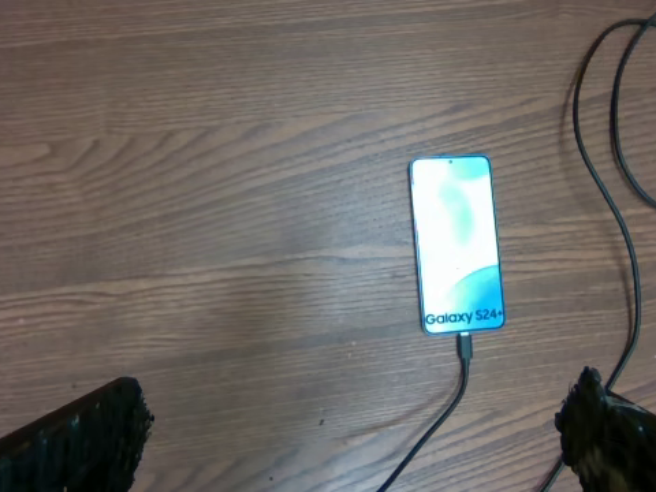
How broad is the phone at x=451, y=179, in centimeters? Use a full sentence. The phone at x=451, y=179 is roughly 7.4 cm across.
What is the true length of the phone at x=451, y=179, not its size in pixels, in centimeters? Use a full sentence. The actual length of the phone at x=451, y=179 is close to 15.5 cm.
